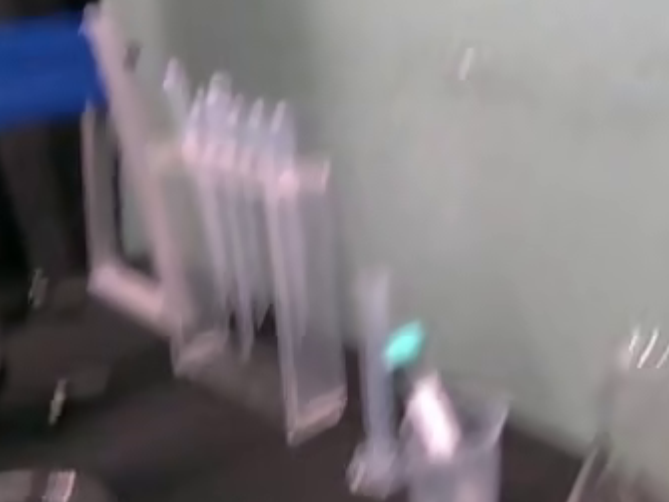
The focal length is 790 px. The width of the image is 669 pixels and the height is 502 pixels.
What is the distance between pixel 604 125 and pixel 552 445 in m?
0.429

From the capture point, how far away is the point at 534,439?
436 millimetres

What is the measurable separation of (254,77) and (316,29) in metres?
0.201

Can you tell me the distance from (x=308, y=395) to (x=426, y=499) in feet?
0.416

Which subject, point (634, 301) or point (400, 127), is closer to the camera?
point (634, 301)

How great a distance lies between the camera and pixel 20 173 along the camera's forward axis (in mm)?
1004

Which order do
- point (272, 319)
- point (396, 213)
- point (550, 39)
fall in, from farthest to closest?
point (396, 213) > point (550, 39) > point (272, 319)

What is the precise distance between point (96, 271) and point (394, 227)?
1.630ft

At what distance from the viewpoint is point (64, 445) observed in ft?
1.556

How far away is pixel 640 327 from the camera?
0.807 meters

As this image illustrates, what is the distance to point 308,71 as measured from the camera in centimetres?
113.5

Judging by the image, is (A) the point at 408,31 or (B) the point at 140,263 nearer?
(B) the point at 140,263

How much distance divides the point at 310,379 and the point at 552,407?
541 mm

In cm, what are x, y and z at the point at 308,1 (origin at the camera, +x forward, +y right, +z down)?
(107.9, -3.5, -34.2)

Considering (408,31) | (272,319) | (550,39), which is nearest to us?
(272,319)

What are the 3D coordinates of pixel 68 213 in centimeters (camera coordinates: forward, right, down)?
(81.3, -26.8, -3.9)

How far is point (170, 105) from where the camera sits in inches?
27.50

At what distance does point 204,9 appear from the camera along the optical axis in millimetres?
1309

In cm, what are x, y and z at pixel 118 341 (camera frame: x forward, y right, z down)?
(57.7, -15.5, 6.5)

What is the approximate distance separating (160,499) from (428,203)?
25.85 inches

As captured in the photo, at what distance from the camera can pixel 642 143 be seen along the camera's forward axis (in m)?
0.732

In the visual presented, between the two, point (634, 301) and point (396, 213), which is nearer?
point (634, 301)

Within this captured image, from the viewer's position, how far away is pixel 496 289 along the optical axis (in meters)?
0.965
